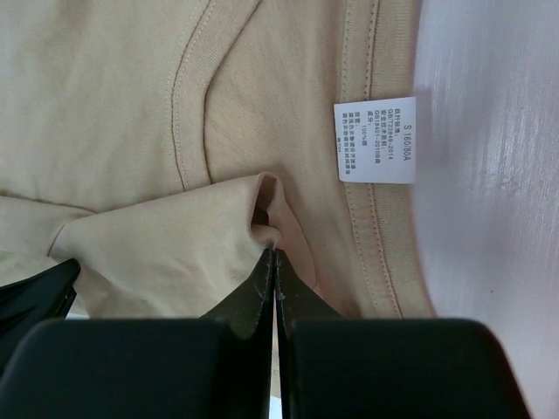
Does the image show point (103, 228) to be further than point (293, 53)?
Yes

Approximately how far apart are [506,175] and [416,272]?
5.2 cm

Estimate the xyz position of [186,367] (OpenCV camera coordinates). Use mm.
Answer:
(-8, 15, 31)

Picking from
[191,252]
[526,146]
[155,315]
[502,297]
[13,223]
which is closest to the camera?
[526,146]

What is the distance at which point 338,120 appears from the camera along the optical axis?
0.434ft

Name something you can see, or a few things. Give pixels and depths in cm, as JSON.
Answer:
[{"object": "white neck label", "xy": [374, 140], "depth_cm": 12.8}]

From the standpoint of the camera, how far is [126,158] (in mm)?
187

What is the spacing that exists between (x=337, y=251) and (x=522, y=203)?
73 mm

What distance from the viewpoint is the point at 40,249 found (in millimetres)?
244

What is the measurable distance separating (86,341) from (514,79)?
0.438 ft

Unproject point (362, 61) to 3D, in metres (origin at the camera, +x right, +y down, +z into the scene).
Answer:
(0.031, -0.054, 0.124)

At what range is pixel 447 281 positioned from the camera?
143 mm

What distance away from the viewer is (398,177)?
0.127 metres

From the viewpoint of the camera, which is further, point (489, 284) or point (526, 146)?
point (489, 284)

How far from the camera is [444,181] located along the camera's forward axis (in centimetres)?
12.9

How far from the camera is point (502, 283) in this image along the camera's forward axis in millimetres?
135

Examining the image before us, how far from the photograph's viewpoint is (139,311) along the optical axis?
23.0cm

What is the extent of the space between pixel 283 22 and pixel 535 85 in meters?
0.089
